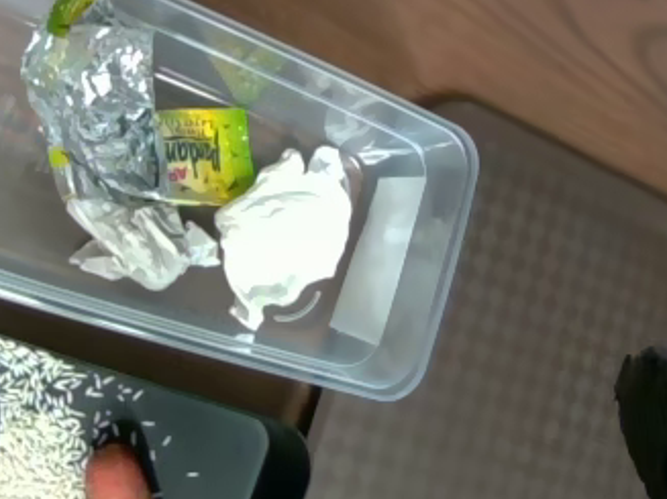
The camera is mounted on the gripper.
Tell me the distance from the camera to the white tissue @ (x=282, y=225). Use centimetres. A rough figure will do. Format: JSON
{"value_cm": 35}
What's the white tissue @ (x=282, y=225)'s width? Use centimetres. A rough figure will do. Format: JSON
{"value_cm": 8}
